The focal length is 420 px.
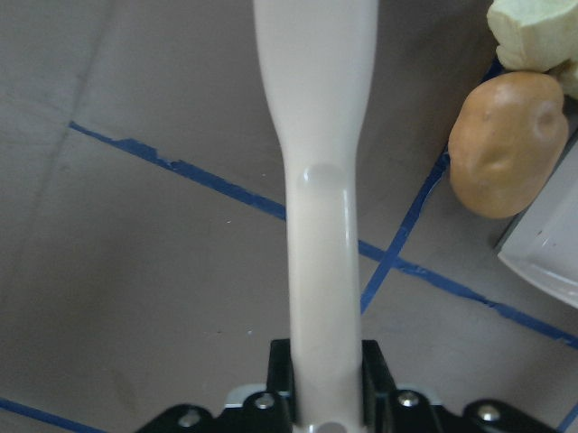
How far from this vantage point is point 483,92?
0.851 feet

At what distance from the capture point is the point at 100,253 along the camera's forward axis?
1.011 ft

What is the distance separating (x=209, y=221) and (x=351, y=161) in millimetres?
208

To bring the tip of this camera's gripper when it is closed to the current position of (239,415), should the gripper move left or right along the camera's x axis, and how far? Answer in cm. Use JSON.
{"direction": "left", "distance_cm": 2.6}

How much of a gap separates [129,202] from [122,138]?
4.5 cm

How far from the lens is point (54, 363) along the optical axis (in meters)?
0.332

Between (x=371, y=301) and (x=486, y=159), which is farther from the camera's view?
(x=371, y=301)

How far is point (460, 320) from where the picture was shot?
344 mm

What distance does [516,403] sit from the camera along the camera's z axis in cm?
37.2

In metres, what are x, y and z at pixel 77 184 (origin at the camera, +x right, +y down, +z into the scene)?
(-0.150, -0.024, 0.293)

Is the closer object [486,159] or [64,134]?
[486,159]

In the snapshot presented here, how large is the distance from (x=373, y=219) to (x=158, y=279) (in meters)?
0.168

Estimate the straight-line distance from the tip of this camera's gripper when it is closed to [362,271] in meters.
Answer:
0.171

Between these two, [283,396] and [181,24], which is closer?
[283,396]

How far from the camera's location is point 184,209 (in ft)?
0.994

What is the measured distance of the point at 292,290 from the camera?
119mm

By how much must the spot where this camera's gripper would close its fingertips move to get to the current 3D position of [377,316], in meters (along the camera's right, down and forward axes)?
(0.057, 0.022, 0.178)

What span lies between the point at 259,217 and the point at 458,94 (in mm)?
165

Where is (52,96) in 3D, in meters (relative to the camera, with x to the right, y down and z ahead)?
(-0.158, -0.080, 0.276)

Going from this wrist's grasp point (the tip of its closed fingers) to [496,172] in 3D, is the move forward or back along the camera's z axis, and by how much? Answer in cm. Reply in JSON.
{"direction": "forward", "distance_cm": 9.4}

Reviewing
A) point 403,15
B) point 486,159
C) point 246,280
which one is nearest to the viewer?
point 486,159

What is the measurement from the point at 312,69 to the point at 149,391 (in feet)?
1.054

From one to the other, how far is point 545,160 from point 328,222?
20.5cm

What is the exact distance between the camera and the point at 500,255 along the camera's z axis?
0.329 meters

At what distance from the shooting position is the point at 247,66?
279 millimetres

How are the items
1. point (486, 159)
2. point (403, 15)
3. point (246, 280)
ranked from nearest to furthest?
1. point (486, 159)
2. point (403, 15)
3. point (246, 280)

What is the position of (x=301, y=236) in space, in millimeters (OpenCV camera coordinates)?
(3, 5, 116)
